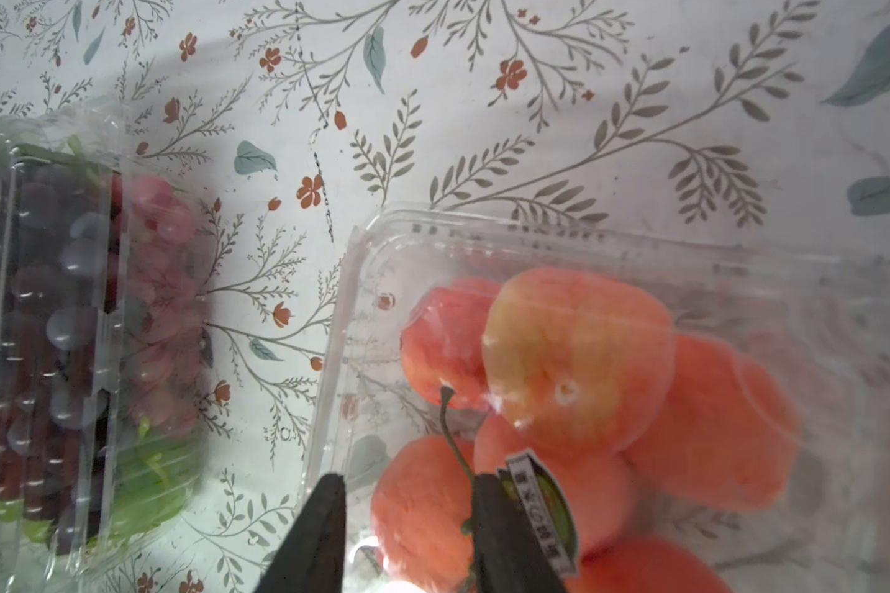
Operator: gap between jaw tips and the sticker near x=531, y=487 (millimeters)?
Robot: 28 mm, roughly.
